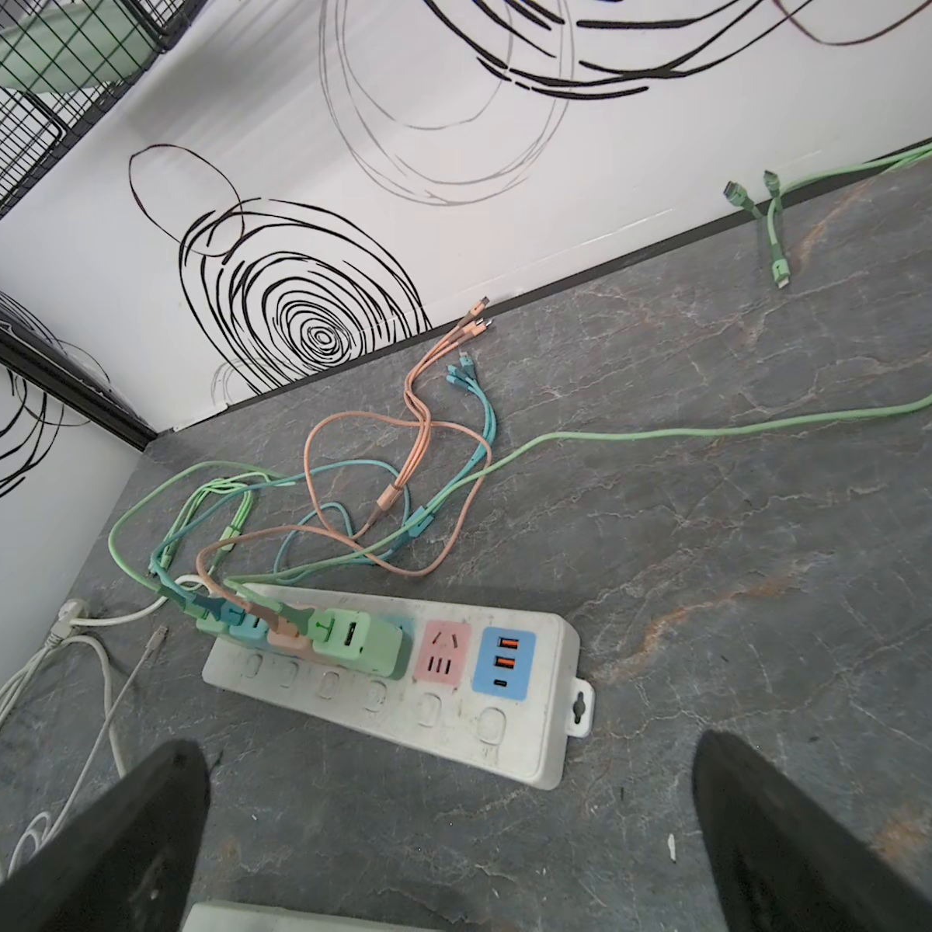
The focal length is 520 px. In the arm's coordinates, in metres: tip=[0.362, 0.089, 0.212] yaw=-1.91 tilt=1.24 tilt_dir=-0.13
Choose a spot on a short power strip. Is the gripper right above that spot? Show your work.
Short power strip: pixel (488, 700)
Where the gripper would land: (687, 863)
Error right in the image ≈ -0.077 m
Error up in the image ≈ 0.069 m
Image right, in the arm's axes = (cos(yaw), sin(yaw)) = (cos(-1.91), sin(-1.91)) = (-0.333, -0.943)
Image up, in the arm's axes = (-sin(yaw), cos(yaw)) = (0.943, -0.333)
Move = error right * image right + error up * image up = -0.077 * (-0.333, -0.943) + 0.069 * (0.943, -0.333) = (0.091, 0.050) m
Goal = tip + move = (0.362, 0.089) + (0.091, 0.050) = (0.453, 0.139) m
Length of the move = sqrt(0.091^2 + 0.050^2) = 0.104 m
Lined up (within 0.02 m)? 0.104 >= 0.02, so no
